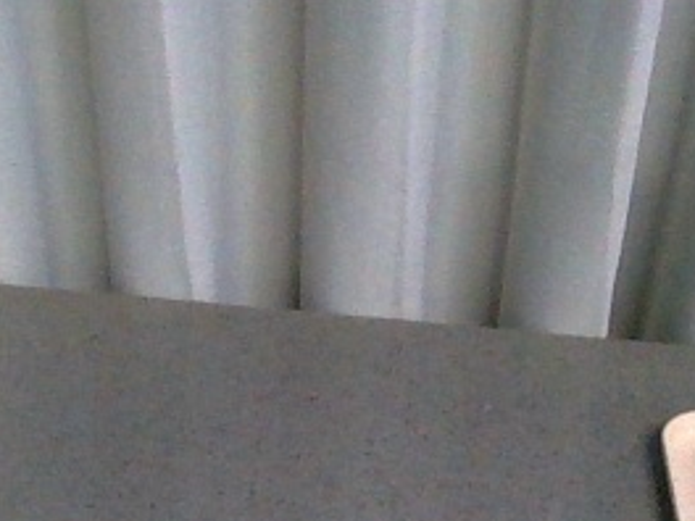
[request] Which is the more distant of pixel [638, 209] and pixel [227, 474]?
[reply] Pixel [638, 209] is the more distant one.
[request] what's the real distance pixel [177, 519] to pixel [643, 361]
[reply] I get 0.327 metres.
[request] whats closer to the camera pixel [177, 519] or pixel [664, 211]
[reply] Pixel [177, 519] is in front.
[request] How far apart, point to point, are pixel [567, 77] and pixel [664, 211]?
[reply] Roughly 0.117 metres in a straight line.
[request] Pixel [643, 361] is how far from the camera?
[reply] Pixel [643, 361] sits about 0.669 metres away.
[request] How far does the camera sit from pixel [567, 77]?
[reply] Estimated at 0.614 metres.
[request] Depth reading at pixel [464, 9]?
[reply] Roughly 0.627 metres.
